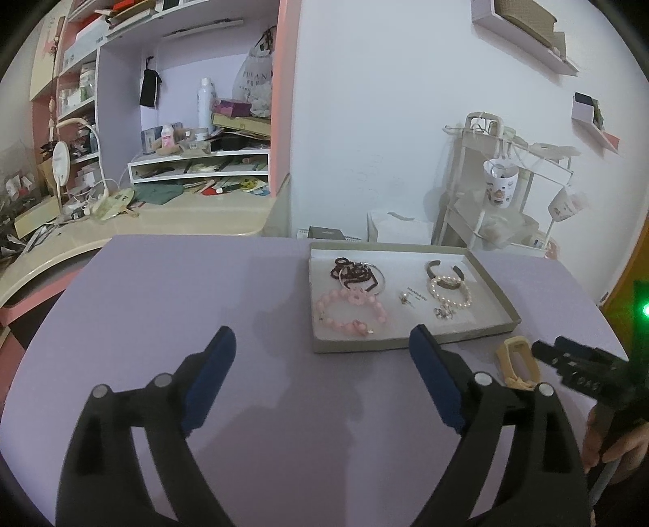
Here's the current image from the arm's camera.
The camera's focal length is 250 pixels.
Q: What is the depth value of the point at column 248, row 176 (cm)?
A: 68.7 centimetres, roughly.
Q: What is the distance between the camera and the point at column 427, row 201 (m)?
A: The camera is 0.872 metres from the point at column 427, row 201.
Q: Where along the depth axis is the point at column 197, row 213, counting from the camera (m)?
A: Depth: 0.536 metres.
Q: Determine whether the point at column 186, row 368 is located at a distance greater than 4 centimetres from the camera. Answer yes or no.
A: yes
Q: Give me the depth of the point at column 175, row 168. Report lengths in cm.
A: The camera is 64.7 centimetres from the point at column 175, row 168.
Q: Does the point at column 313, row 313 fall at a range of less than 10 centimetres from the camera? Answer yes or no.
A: no
